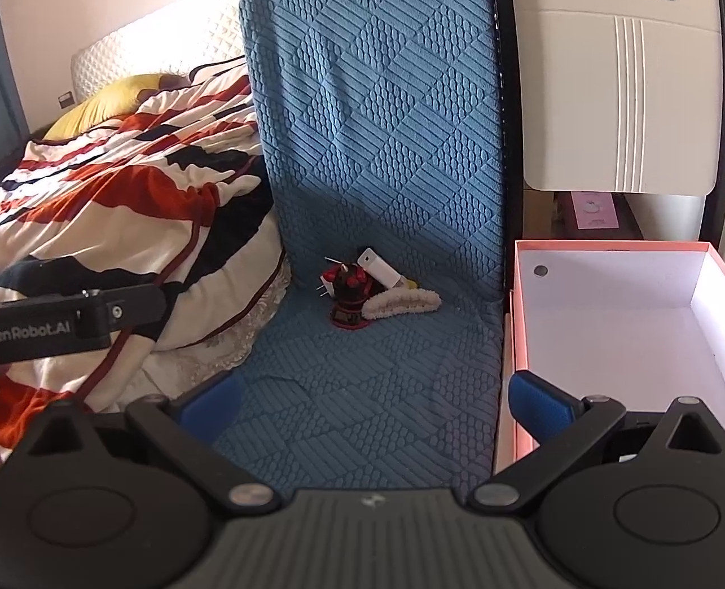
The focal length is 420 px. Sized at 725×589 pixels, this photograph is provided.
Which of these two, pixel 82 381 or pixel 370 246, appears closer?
pixel 82 381

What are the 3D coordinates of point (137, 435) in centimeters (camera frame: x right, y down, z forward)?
(-4.7, 3.0, 7.5)

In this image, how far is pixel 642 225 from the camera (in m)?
1.14

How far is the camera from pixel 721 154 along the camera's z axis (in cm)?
37.6

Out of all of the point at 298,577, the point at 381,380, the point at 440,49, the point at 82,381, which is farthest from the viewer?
the point at 381,380

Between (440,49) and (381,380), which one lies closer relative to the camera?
(440,49)

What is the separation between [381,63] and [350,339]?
0.39 meters

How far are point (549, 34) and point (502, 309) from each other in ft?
1.27

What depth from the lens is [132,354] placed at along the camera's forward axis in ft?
1.37

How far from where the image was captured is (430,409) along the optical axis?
50.1cm

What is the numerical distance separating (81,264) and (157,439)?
20.53 inches

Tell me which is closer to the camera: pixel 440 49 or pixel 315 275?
pixel 440 49

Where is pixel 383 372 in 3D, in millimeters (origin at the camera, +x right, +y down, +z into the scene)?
(28, 106, 561)

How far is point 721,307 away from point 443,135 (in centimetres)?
44.7

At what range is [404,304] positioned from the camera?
0.63 m

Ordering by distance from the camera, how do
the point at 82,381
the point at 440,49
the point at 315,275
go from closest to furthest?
the point at 82,381 → the point at 440,49 → the point at 315,275

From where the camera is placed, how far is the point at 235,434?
0.51 metres

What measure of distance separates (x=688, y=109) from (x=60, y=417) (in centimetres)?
60.9

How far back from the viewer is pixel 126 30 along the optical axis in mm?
1408

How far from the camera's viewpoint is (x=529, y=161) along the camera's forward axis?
1.553ft

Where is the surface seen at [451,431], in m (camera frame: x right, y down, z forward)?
(0.104, 0.162, 0.469)

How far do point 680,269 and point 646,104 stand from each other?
23.5 centimetres

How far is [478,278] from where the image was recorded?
0.59 m
